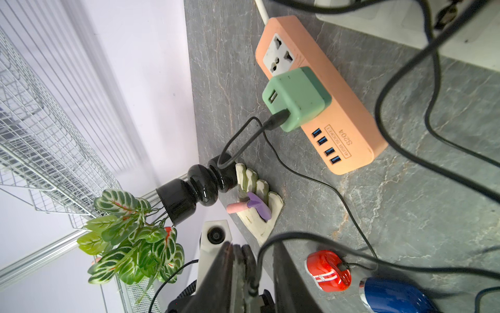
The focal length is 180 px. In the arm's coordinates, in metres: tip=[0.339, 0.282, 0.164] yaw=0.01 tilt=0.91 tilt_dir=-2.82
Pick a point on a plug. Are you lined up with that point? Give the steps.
Plug: pixel (295, 91)
Spot straight below the gripper: (359, 154)
Error right in the picture ≈ -0.051 m
Error up in the picture ≈ 0.045 m
Picture right, in the arm's axes = (cos(yaw), sin(yaw)) = (cos(0.01), sin(0.01)) = (1.000, 0.010)
Picture up, in the arm's axes = (-sin(yaw), cos(yaw)) = (-0.010, 1.000)
Move = error right × picture right + error up × picture up = -0.051 × (1.000, 0.010) + 0.045 × (-0.010, 1.000) = (-0.051, 0.044) m
Goal = tip + move = (0.339, 0.282) + (-0.051, 0.044) = (0.288, 0.326) m
Distance to move = √((-0.051)² + 0.044²) = 0.067 m
Lined up (within 0.02 m)? 0.067 ≥ 0.02, so no
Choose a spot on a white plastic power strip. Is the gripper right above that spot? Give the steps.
White plastic power strip: pixel (391, 20)
Spot straight below the gripper: (359, 154)
Error right in the picture ≈ -0.016 m (measured parallel to the ground, though from here the point appears right of the landing spot)
Error up in the picture ≈ 0.088 m
Picture right, in the arm's axes = (cos(yaw), sin(yaw)) = (cos(0.01), sin(0.01)) = (1.000, 0.010)
Picture up, in the arm's axes = (-sin(yaw), cos(yaw)) = (-0.010, 1.000)
Move = error right × picture right + error up × picture up = -0.016 × (1.000, 0.010) + 0.088 × (-0.010, 1.000) = (-0.017, 0.088) m
Goal = tip + move = (0.339, 0.282) + (-0.017, 0.088) = (0.322, 0.370) m
Distance to move = √((-0.017)² + 0.088²) = 0.090 m
Lined up (within 0.02 m)? 0.090 ≥ 0.02, so no
